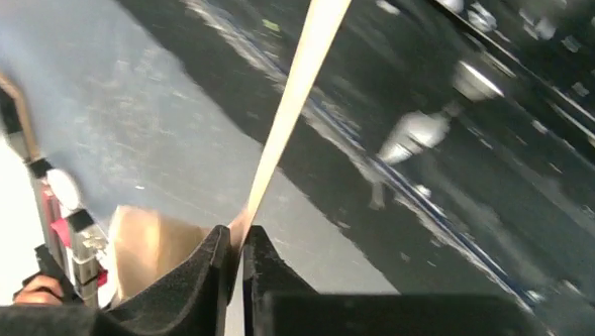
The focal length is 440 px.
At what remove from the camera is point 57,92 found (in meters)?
0.47

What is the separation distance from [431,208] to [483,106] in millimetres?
55

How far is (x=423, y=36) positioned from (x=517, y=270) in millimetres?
105

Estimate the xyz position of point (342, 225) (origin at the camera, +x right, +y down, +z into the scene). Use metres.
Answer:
(0.025, 0.032, 0.248)

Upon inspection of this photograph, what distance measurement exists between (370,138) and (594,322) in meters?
0.12

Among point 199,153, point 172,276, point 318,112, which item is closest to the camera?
point 172,276

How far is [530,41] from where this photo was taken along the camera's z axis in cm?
15.0

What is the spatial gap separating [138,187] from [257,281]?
36.6 cm

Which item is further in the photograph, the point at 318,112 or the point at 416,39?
the point at 318,112

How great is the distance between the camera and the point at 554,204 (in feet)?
0.55

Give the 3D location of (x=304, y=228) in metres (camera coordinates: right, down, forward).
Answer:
(0.004, 0.038, 0.272)

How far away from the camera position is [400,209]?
0.708 feet

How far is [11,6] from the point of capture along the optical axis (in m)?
0.45

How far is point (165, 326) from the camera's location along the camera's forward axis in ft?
0.20

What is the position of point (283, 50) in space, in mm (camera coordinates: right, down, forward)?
(-8, -59, 222)

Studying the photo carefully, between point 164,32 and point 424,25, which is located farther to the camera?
point 164,32

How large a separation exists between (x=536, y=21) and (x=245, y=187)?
0.20 m

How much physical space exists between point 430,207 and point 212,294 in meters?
0.13

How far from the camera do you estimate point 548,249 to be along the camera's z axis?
17.8cm

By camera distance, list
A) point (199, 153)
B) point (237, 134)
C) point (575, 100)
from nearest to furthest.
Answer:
point (575, 100), point (237, 134), point (199, 153)

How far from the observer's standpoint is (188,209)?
0.37m

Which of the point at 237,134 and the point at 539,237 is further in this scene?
the point at 237,134

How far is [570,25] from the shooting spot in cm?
14.1
